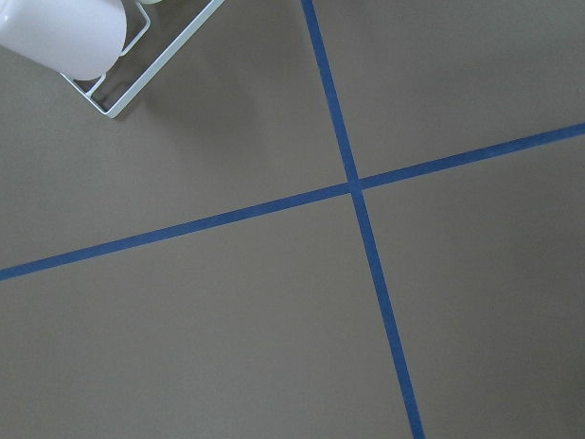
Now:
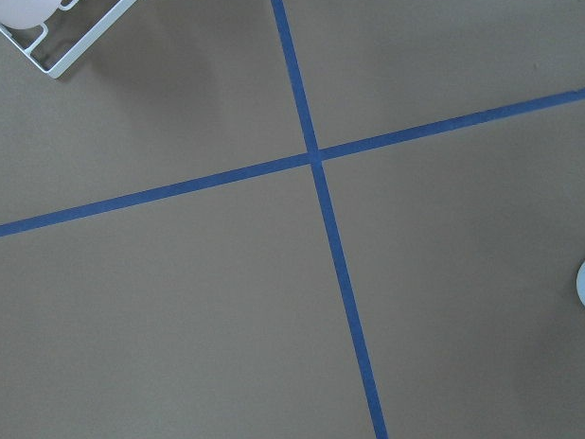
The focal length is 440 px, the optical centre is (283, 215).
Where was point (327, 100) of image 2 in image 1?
[365, 131]
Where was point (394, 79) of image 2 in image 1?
[432, 108]
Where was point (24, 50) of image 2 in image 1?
[85, 94]
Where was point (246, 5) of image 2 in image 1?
[287, 43]
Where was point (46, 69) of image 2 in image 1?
[105, 110]
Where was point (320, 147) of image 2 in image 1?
[360, 176]
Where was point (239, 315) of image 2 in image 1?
[283, 339]
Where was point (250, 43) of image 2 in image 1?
[291, 79]
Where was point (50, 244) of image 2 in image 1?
[109, 271]
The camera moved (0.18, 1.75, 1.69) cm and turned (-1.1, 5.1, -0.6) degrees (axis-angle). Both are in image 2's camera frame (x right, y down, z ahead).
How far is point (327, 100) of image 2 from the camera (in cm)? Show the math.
Same point in image 1: (365, 131)
Lens distortion: small
Without the rotation = (365, 131) rotated by (1.1, -5.1, 0.6) degrees = (326, 124)
Shift in y = 124 - 100 = 24 px
Pixels from centre = 124 - 215 = -91 px
Depth = (focal length · move down - pixels from centre · move ahead) / shift = (440 · 1.75 - (-91) · 1.69) / 24 = (770 - (-153.79)) / 24 = 923.79 / 24 = 38.5 cm
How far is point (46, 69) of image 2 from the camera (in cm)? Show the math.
Same point in image 1: (105, 110)
Lens distortion: small
Without the rotation = (105, 110) rotated by (1.1, -5.1, 0.6) degrees = (58, 94)
Shift in y = 94 - 69 = 25 px
Pixels from centre = 94 - 215 = -121 px
Depth = (focal length · move down - pixels from centre · move ahead) / shift = (440 · 1.75 - (-121) · 1.69) / 25 = (770 - (-204.49)) / 25 = 974.49 / 25 = 39.0 cm
